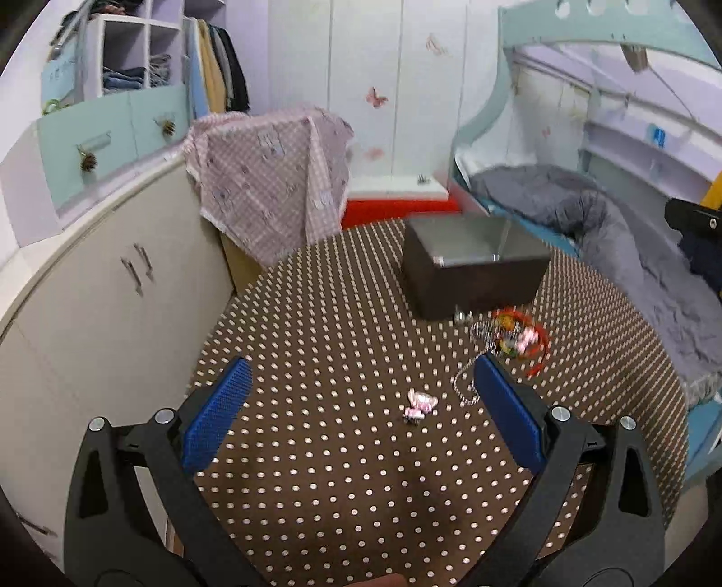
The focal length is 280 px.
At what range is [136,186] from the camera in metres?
0.535

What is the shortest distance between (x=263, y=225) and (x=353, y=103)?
0.941 m

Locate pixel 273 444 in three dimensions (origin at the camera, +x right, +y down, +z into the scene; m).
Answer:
(-0.063, 0.116, 0.164)

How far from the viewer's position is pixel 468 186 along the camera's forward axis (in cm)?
141.9

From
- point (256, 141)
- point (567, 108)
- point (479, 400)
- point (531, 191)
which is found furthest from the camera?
point (567, 108)

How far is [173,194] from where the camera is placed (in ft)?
2.339

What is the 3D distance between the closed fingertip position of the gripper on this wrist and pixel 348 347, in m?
0.110

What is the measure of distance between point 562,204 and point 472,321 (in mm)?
1125

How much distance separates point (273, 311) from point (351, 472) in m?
0.173

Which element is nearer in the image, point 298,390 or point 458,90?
point 298,390

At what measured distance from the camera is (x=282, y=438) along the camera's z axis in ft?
0.550

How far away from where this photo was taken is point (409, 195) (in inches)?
56.20

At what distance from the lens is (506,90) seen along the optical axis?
128.1 centimetres

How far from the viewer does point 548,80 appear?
119.7 cm

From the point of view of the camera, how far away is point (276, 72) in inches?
47.03

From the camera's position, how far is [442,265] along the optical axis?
8.73 inches

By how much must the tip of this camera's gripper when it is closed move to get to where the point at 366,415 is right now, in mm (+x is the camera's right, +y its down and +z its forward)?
(3, 64, 55)

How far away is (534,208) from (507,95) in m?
0.866

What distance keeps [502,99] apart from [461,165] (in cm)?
57.2

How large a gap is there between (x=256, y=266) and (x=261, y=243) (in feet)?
0.476

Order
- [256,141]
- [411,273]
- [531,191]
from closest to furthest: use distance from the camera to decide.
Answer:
[411,273], [256,141], [531,191]

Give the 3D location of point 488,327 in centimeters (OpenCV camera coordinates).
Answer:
(12.4, 4.7, 25.2)

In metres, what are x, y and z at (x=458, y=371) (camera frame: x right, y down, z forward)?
(0.080, 0.077, 0.216)

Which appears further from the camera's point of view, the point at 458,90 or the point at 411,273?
the point at 458,90

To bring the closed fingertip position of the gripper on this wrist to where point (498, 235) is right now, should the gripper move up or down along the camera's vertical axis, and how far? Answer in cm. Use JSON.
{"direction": "up", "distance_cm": 8.0}

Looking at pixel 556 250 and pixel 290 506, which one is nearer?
pixel 290 506

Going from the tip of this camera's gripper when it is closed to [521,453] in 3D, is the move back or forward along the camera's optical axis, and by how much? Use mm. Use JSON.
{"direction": "back", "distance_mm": 69}
